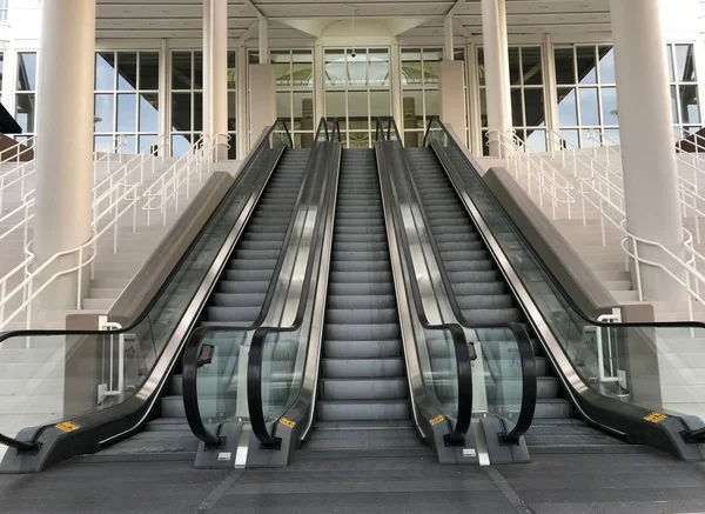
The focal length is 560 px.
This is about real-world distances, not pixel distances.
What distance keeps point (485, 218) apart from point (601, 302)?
343 centimetres

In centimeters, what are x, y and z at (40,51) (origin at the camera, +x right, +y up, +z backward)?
(-414, 273, -749)

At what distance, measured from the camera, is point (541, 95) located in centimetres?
2325

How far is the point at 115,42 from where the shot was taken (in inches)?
885

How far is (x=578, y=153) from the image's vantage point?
14.2 metres

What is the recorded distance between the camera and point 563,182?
11.7 m

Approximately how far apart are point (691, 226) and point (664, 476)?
6.46m

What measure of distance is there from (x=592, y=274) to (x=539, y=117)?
1855cm

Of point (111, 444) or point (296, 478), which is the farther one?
point (111, 444)

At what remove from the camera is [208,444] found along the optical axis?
4117 millimetres

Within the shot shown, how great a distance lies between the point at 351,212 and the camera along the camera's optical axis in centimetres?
1052

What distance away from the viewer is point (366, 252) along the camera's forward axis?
8875 mm

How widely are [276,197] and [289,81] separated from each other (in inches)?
547

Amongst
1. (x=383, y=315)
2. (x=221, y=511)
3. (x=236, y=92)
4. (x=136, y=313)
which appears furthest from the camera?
(x=236, y=92)

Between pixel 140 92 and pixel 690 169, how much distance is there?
19839 millimetres

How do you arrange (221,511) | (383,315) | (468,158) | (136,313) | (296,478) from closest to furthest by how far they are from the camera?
(221,511)
(296,478)
(136,313)
(383,315)
(468,158)

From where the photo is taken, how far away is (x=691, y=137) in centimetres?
1659

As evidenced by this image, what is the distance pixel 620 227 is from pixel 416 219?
283cm

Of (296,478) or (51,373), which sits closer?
(296,478)

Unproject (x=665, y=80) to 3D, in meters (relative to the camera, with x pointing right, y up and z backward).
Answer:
(4.09, 2.30, -7.38)

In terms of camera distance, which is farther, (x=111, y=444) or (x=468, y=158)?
(x=468, y=158)

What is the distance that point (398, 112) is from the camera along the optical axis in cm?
2267

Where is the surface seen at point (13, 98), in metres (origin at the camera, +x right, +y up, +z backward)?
(-13.01, 6.09, -21.67)
